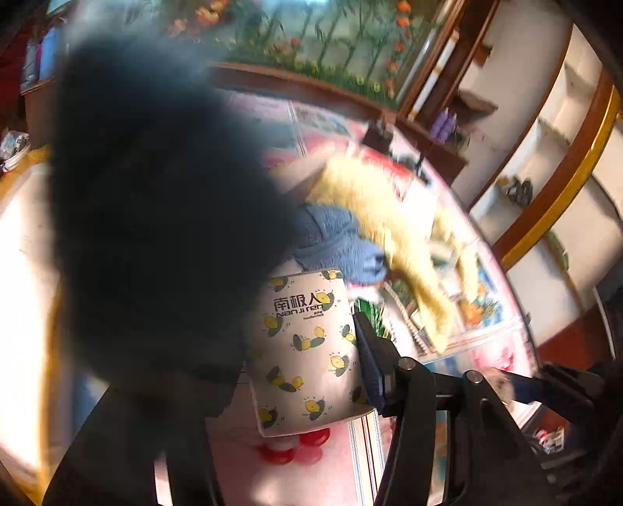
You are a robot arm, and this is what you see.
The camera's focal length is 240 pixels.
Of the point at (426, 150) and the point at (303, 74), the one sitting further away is the point at (426, 150).
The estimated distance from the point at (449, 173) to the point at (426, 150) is 0.32 metres.
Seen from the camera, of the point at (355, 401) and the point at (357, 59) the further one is the point at (357, 59).
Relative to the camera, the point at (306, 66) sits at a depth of 1.05 metres.
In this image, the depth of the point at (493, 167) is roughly 1.12 metres.
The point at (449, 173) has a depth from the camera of 1.46 metres.
